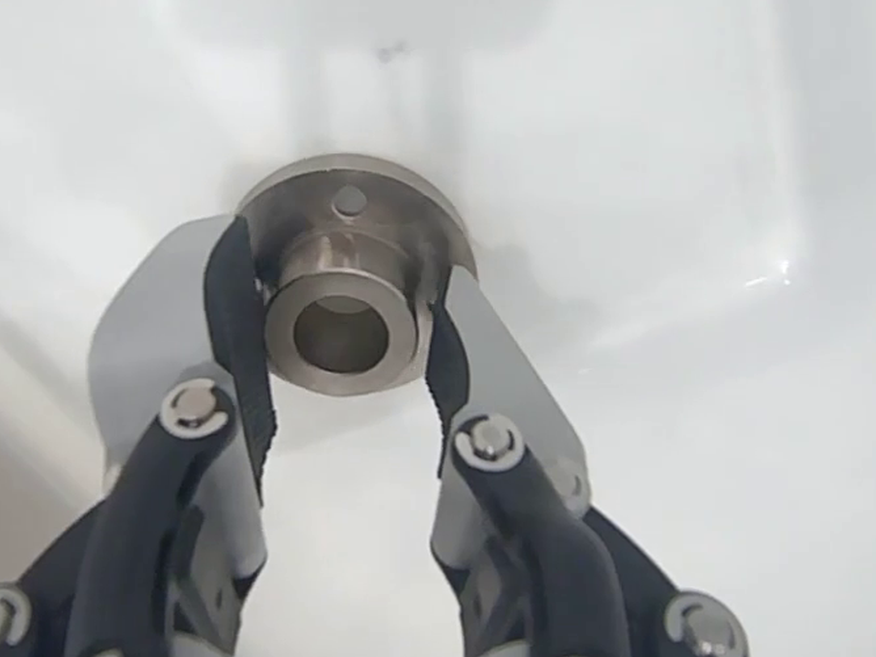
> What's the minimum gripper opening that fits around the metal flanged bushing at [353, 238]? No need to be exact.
Best guess: 4 cm.
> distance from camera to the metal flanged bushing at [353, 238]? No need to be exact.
Estimated at 12 cm.
